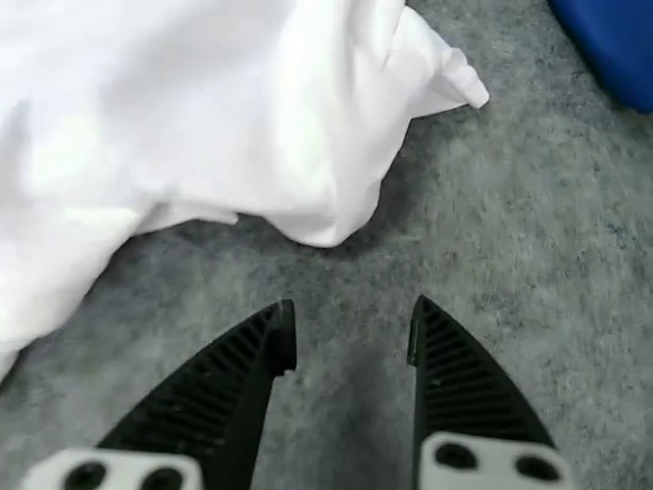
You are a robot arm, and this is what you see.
lens-to-spot at (488, 339) distance: 7.6 inches
the spot at (481, 353) depth: 4.1 inches
lens-to-spot at (239, 230) distance: 7.4 inches
nearer of the spot at (310, 368) and the spot at (616, 243): the spot at (310, 368)
